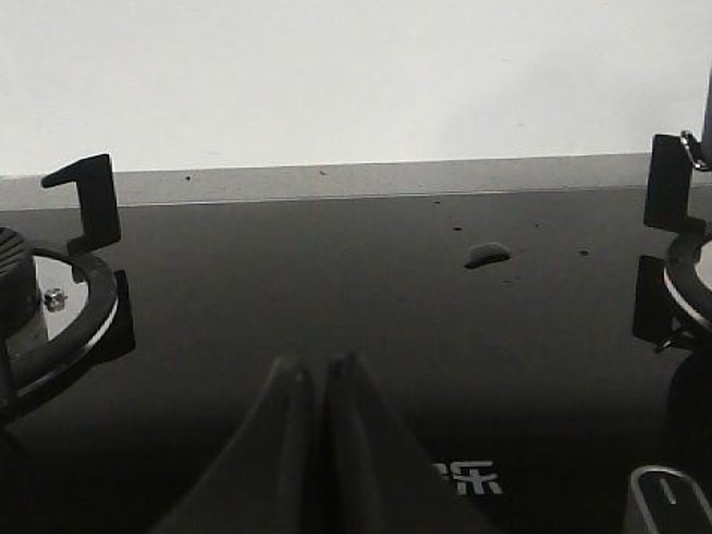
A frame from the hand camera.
Which one is more distant from the lens: the hob knob at (679, 530) or the spot at pixel (482, 42)? Answer in a sentence. -> Of the hob knob at (679, 530) and the spot at pixel (482, 42), the one sitting further away is the spot at pixel (482, 42).
Judging from the image, how far is the spot at pixel (617, 3) from the hob knob at (679, 530)? Answer in a sentence. -> The Euclidean distance from the spot at pixel (617, 3) to the hob knob at (679, 530) measures 0.453 metres.
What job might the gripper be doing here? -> It isn't clear from one photo, but the empty gripper is held over a stovetop with a small spill, so it may be about to clean it or work the stove.
Looking at this photo, is the spot at pixel (20, 352) or the spot at pixel (271, 489) farther from where the picture was taken? Answer in a sentence. -> Out of the spot at pixel (20, 352) and the spot at pixel (271, 489), the one further from the camera is the spot at pixel (20, 352).
Let me know how far beyond the spot at pixel (86, 264) the spot at pixel (617, 3) sits along the viewing direction. Answer in a sentence. -> The front-to-back separation from the spot at pixel (86, 264) back to the spot at pixel (617, 3) is 0.151 metres.
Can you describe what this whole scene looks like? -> It shows a glossy black gas stovetop with a burner partly visible on each side and a pale wall behind it. Some drops of liquid sit on the surface, and two blurry dark gripper fingers reach in from the bottom.
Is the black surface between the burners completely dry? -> No, there is a small puddle and a few droplets on it.
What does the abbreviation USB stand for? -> Universal Serial Bus
